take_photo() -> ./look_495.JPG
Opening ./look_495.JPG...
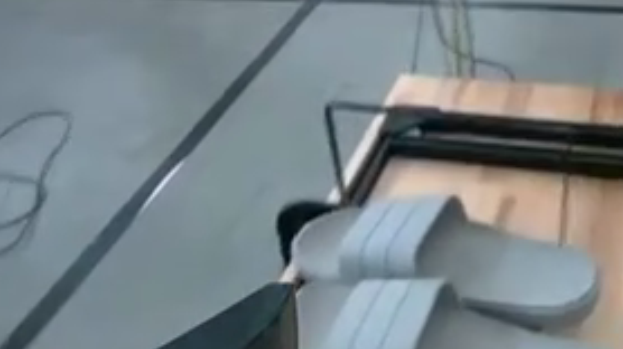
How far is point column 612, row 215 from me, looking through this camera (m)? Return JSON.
{"result_m": 0.71}
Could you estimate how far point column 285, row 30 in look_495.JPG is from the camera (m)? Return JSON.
{"result_m": 3.32}
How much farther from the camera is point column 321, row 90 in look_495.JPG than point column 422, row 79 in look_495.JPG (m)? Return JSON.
{"result_m": 1.85}
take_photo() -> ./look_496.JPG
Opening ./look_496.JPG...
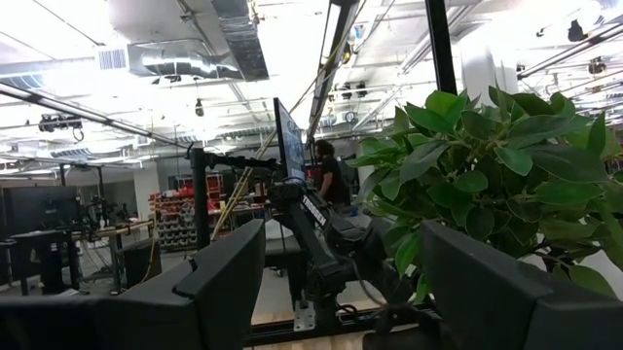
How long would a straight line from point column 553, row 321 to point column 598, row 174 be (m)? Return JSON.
{"result_m": 0.17}
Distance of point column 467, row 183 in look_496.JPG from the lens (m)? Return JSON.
{"result_m": 0.22}
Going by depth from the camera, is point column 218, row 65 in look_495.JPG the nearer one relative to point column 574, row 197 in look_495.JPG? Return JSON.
{"result": false}
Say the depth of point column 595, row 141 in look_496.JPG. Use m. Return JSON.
{"result_m": 0.24}
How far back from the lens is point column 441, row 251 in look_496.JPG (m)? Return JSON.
{"result_m": 0.09}
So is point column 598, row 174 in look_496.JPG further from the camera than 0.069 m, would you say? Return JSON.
{"result": true}
